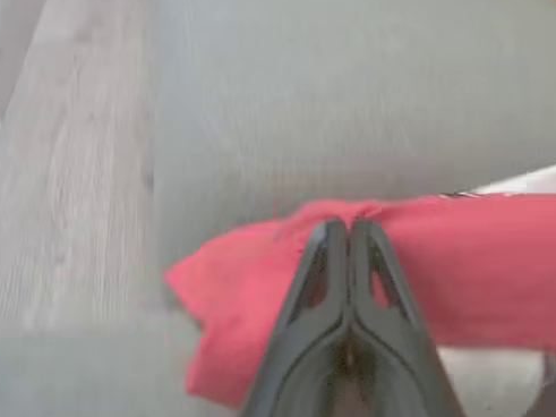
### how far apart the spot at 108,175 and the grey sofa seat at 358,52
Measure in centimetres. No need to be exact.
It's about 56 centimetres.

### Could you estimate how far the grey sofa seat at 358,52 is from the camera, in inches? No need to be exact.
It's roughly 20 inches from the lens.

